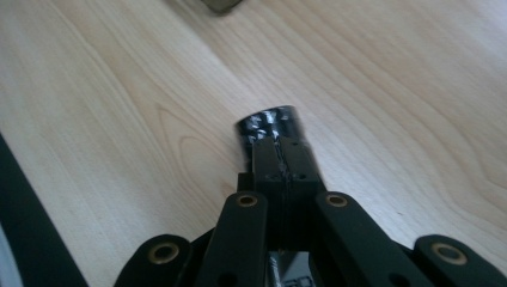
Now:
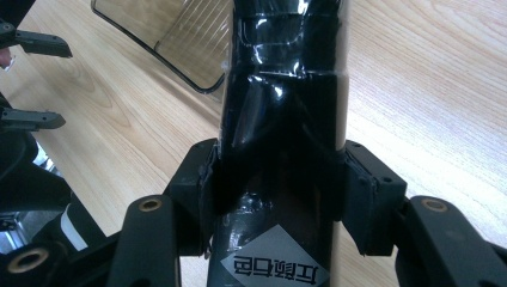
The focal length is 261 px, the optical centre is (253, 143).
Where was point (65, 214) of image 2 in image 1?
out of view
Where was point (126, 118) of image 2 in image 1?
out of view
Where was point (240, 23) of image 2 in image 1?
moved
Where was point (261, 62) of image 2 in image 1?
moved
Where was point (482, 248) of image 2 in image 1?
on the gripper
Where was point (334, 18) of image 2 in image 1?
moved
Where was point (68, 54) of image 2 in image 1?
out of view
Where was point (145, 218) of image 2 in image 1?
on the gripper
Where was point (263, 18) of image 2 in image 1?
moved
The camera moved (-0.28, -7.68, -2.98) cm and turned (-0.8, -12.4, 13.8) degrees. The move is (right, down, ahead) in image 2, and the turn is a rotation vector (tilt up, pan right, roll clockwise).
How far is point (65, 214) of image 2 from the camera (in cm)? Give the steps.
Same point in image 1: out of view, so can't triangulate
Estimated depth: about 40.5 cm
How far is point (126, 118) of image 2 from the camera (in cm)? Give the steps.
Same point in image 1: out of view, so can't triangulate
Estimated depth: about 28.0 cm
